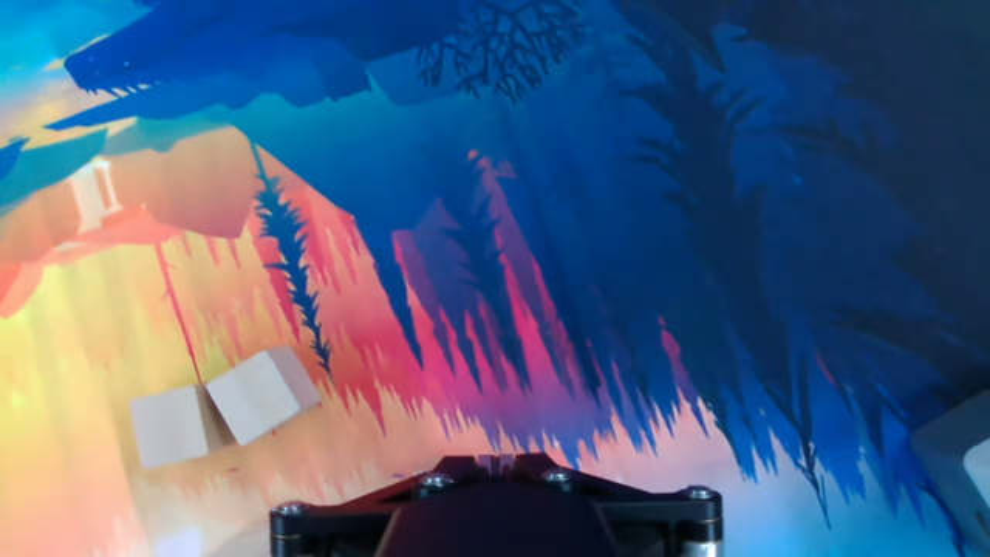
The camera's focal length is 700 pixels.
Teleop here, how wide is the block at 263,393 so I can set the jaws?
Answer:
To grasp the block at 263,393, the gripper must open about 0.038 metres.
